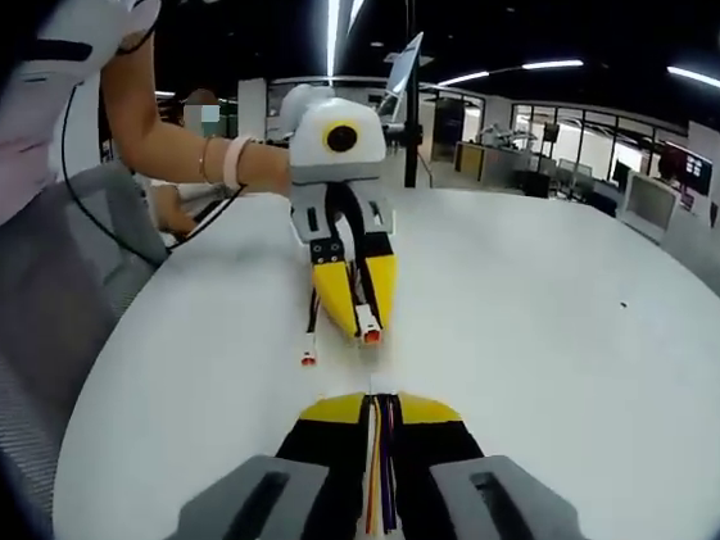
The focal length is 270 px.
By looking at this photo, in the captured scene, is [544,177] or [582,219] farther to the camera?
[544,177]

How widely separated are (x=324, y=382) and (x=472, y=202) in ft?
1.763

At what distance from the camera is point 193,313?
0.222 meters

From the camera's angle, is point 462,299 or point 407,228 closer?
point 462,299

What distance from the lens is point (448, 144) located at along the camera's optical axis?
521.1 cm

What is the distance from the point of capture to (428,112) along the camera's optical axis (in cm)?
495.6

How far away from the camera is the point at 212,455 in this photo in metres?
0.111

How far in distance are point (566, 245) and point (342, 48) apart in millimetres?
5549

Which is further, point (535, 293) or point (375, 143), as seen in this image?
point (535, 293)

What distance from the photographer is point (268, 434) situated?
0.130 metres

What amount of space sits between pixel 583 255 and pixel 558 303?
0.201m

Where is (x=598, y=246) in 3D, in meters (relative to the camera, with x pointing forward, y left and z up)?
(0.387, -0.477, 0.051)

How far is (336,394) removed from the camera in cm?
15.8

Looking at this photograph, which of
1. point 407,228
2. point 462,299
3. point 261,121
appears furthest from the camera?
point 261,121

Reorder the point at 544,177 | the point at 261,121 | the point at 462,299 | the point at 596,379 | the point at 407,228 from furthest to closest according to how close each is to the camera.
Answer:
the point at 261,121
the point at 544,177
the point at 407,228
the point at 462,299
the point at 596,379

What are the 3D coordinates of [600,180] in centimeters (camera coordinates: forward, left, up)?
(287.3, -379.3, 149.2)

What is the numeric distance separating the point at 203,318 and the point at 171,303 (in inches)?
2.27

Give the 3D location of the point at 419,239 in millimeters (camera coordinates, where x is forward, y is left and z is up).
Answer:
(367, -81, 43)

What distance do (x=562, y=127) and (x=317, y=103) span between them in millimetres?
6495

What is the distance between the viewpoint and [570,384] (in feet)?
0.482

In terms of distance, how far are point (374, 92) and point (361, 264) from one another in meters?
6.628

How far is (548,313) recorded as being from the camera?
0.223m

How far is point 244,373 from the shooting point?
16.8 centimetres
